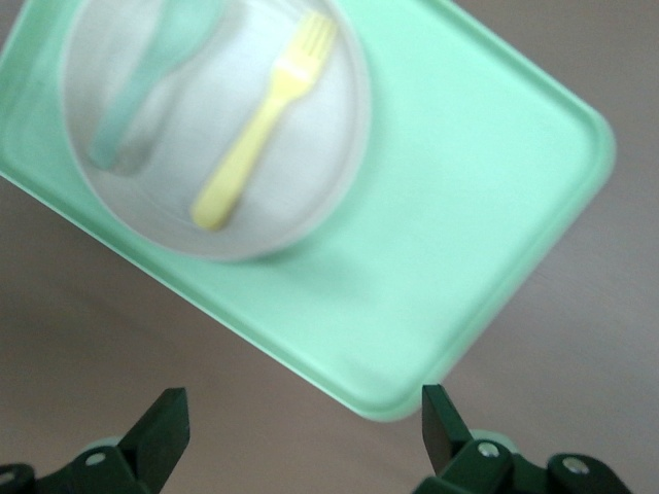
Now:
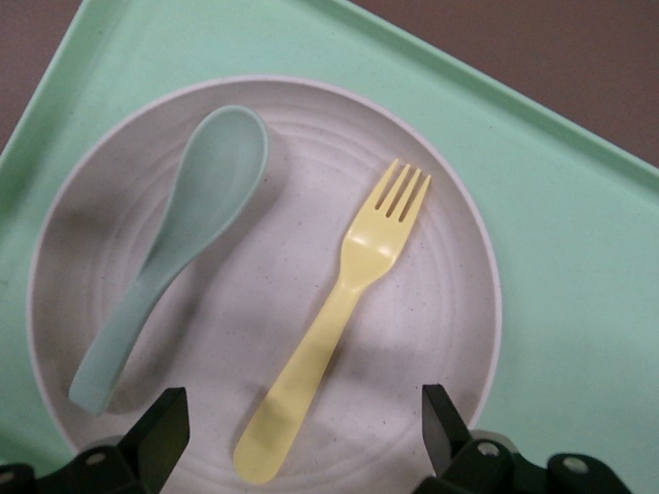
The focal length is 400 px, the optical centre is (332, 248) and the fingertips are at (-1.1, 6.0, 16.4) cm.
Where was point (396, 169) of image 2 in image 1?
[315, 19]
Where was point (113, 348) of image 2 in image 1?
[117, 122]
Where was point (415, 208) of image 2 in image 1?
[325, 48]
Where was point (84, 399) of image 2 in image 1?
[99, 156]
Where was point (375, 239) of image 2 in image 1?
[296, 69]
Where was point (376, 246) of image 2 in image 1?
[297, 74]
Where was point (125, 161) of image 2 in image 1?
out of view
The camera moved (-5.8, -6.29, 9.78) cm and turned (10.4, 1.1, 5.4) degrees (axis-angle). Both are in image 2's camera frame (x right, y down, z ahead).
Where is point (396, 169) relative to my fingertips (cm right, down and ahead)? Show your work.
Same point in image 1: (315, 19)
Lens distortion: small
Corrected for the turn = (315, 19) rotated by (-10.4, -1.1, -5.4) degrees = (292, 110)
Disparity in x = 292 − 396 = -104 px
Pixels from centre = 292 − 332 = -40 px
Depth = (focal length × move right − pixels from centre × move ahead) ÷ disparity = (400 × (-5.8) − (-40) × 9.78) ÷ (-104) = (-2320 − (-391.2)) ÷ (-104) = -1928.8 ÷ (-104) = 18.5 cm
Right of the camera = (x − centre x) × depth ÷ focal length = (396 − 332) × 18.5 ÷ 400 = 3.0 cm
Down from the camera = (y − centre y) × depth ÷ focal length = (169 − 248) × 18.5 ÷ 400 = -3.7 cm
Offset = (right, down, depth) − fingertips = (3.0, -3.7, 18.5) − (-1.1, 6.0, 16.4) = (4.1, -9.7, 2.1) cm
Is that point where the fingertips would close? no
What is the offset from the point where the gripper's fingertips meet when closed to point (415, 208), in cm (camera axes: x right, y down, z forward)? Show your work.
Same point in image 1: (325, 48)
Lens distortion: small
Corrected for the turn = (325, 48) rotated by (-10.4, -1.1, -5.4) degrees = (304, 134)
Disparity in x = 304 − 415 = -111 px
Pixels from centre = 304 − 332 = -28 px
Depth = (focal length × move right − pixels from centre × move ahead) ÷ disparity = (400 × (-5.8) − (-28) × 9.78) ÷ (-111) = (-2320 − (-273.84)) ÷ (-111) = -2046.16 ÷ (-111) = 18.4 cm
Right of the camera = (x − centre x) × depth ÷ focal length = (415 − 332) × 18.4 ÷ 400 = 3.8 cm
Down from the camera = (y − centre y) × depth ÷ focal length = (208 − 248) × 18.4 ÷ 400 = -1.8 cm
Offset = (right, down, depth) − fingertips = (3.8, -1.8, 18.4) − (-1.1, 6.0, 16.4) = (4.9, -7.8, 2.0) cm
Is that point where the fingertips would close? no
